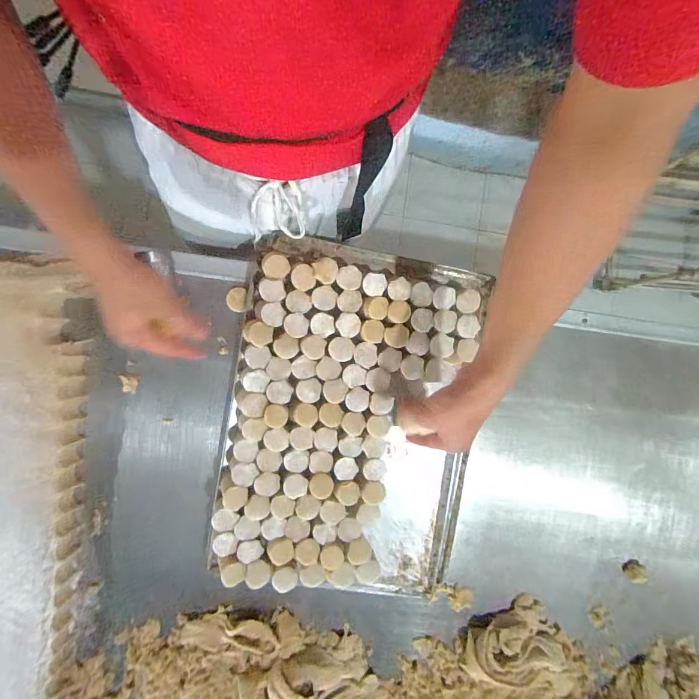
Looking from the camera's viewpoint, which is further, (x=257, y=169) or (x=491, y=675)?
(x=491, y=675)

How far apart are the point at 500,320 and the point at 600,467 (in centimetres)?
41.0

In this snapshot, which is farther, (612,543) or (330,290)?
(612,543)

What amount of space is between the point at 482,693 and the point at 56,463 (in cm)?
68.6

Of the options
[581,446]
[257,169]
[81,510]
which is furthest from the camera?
[581,446]

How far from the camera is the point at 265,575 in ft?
1.52

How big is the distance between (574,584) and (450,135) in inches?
48.53

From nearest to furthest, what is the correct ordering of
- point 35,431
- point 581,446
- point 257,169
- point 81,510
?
point 257,169, point 35,431, point 81,510, point 581,446

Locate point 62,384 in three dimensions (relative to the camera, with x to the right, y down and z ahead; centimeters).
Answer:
(-36.9, 4.5, 46.2)

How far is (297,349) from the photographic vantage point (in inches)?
18.68

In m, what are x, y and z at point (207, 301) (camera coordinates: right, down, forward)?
(-0.197, -0.066, 0.497)

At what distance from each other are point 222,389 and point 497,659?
1.812 feet

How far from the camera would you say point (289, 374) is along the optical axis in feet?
1.55

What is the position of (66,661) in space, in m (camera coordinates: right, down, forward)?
(-0.378, 0.417, 0.481)

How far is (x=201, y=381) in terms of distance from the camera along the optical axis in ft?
1.70

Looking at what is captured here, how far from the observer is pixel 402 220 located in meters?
1.32

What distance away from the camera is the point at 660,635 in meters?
0.58

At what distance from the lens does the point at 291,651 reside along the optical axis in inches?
19.99

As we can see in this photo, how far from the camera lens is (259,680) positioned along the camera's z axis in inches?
19.50

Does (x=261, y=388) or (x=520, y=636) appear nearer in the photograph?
(x=261, y=388)

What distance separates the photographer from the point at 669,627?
580 mm

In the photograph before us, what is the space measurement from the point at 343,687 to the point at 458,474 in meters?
0.34

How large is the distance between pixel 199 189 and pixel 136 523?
460 millimetres
